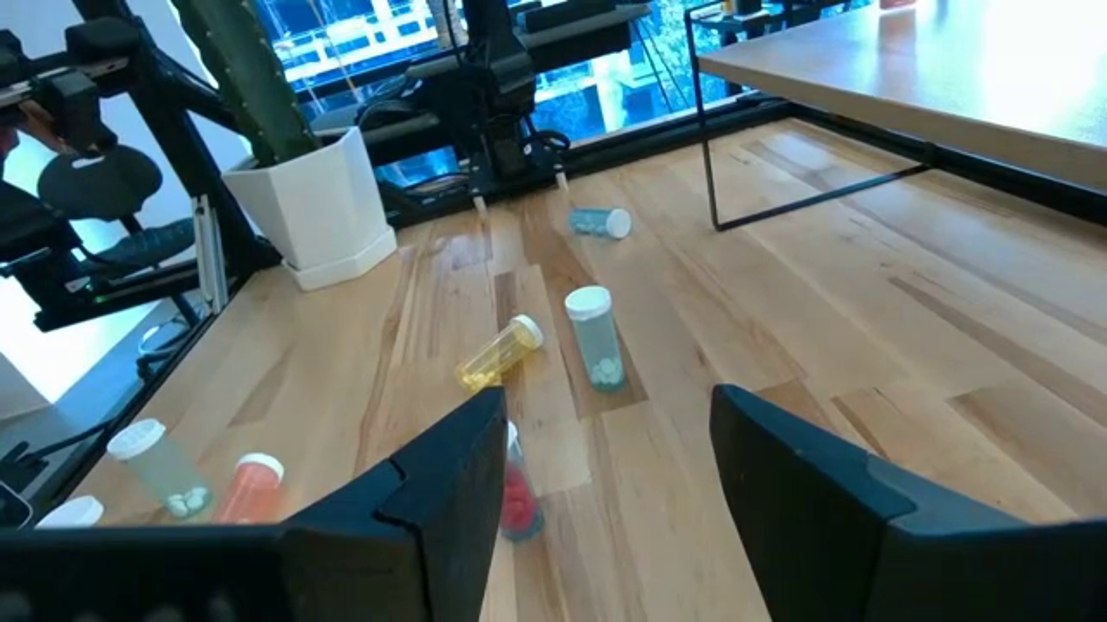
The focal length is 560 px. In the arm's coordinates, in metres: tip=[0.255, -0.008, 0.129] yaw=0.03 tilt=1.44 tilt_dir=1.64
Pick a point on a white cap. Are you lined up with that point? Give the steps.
White cap: at (144, 432)
Going straight down, the gripper lands: below the picture
Gap right in the picture ≈ -0.281 m
Gap up in the picture ≈ 0.158 m
Picture right, in the arm's axes = (cos(yaw), sin(yaw)) = (cos(0.03), sin(0.03)) = (1.000, 0.030)
Picture up, in the arm's axes = (-sin(yaw), cos(yaw)) = (-0.030, 1.000)
Move = gap right × picture right + gap up × picture up = -0.281 × (1.000, 0.030) + 0.158 × (-0.030, 1.000) = (-0.286, 0.150) m
New position = tip + move = (0.255, -0.008) + (-0.286, 0.150) = (-0.031, 0.142) m
Length of the move = √((-0.286)² + 0.150²) = 0.323 m
Lined up (within 0.02 m)? 0.323 ≥ 0.02, so no
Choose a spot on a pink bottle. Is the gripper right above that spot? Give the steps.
Pink bottle: at (251, 500)
Going straight down, the gripper lands: below the picture
Gap right in the picture ≈ -0.229 m
Gap up in the picture ≈ 0.140 m
Picture right, in the arm's axes = (cos(yaw), sin(yaw)) = (cos(0.03), sin(0.03)) = (1.000, 0.030)
Picture up, in the arm's axes = (-sin(yaw), cos(yaw)) = (-0.030, 1.000)
Move = gap right × picture right + gap up × picture up = -0.229 × (1.000, 0.030) + 0.140 × (-0.030, 1.000) = (-0.233, 0.133) m
New position = tip + move = (0.255, -0.008) + (-0.233, 0.133) = (0.022, 0.125) m
Length of the move = √((-0.233)² + 0.133²) = 0.268 m
Lined up (within 0.02 m)? 0.268 ≥ 0.02, so no
